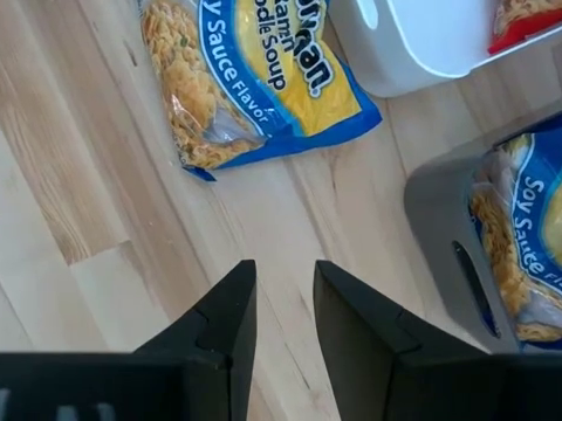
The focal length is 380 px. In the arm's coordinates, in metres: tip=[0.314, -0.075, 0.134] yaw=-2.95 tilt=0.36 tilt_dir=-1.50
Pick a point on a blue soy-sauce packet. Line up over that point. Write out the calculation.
Blue soy-sauce packet: at (258, 70)
Where the gripper would land: (255, 239)
Offset right in the picture ≈ -0.002 m
Offset up in the picture ≈ 0.090 m
Picture right, in the arm's axes = (cos(yaw), sin(yaw)) = (cos(-2.95), sin(-2.95)) = (-0.982, -0.190)
Picture up, in the arm's axes = (-sin(yaw), cos(yaw)) = (0.190, -0.982)
Move = offset right * picture right + offset up * picture up = -0.002 * (-0.982, -0.190) + 0.090 * (0.190, -0.982) = (0.019, -0.088) m
New position = tip + move = (0.314, -0.075) + (0.019, -0.088) = (0.333, -0.163) m
Length of the move = sqrt(0.019^2 + (-0.088)^2) = 0.090 m
Already lined up (within 0.02 m)? 0.090 >= 0.02, so no
